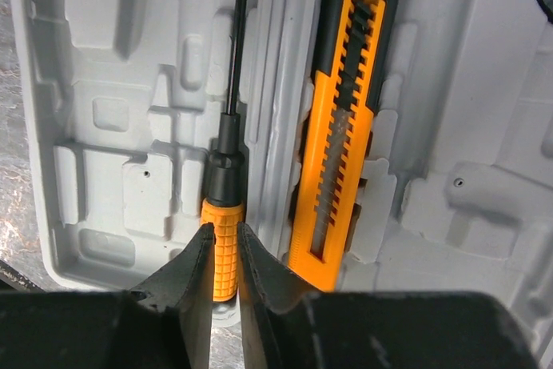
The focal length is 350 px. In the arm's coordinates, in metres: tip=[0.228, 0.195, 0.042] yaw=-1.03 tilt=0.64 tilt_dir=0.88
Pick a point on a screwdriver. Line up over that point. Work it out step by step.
Screwdriver: pixel (225, 258)
Going straight down, the gripper lands at: (239, 209)
Error right in the image ≈ -0.002 m
Error up in the image ≈ -0.020 m
Image right, in the arm's axes = (cos(yaw), sin(yaw)) = (cos(-1.03), sin(-1.03)) = (0.515, -0.857)
Image up, in the arm's axes = (-sin(yaw), cos(yaw)) = (0.857, 0.515)
Move = error right · image right + error up · image up = -0.002 · (0.515, -0.857) + (-0.020) · (0.857, 0.515) = (-0.018, -0.009) m
Target = tip + move = (0.228, 0.195) + (-0.018, -0.009) = (0.210, 0.186) m
Distance to move = √((-0.018)² + (-0.009)²) = 0.02012 m
Lined up before the move (within 0.02 m)? 0.02012 ≥ 0.02, so no
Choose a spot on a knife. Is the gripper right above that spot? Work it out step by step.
Knife: pixel (338, 140)
Going straight down, the gripper lands at: (239, 209)
Error right in the image ≈ 0.045 m
Error up in the image ≈ 0.037 m
Image right, in the arm's axes = (cos(yaw), sin(yaw)) = (cos(-1.03), sin(-1.03)) = (0.515, -0.857)
Image up, in the arm's axes = (-sin(yaw), cos(yaw)) = (0.857, 0.515)
Move = error right · image right + error up · image up = 0.045 · (0.515, -0.857) + 0.037 · (0.857, 0.515) = (0.055, -0.020) m
Target = tip + move = (0.228, 0.195) + (0.055, -0.020) = (0.283, 0.175) m
Distance to move = √(0.055² + (-0.020)²) = 0.059 m
Lined up (within 0.02 m)? 0.059 ≥ 0.02, so no
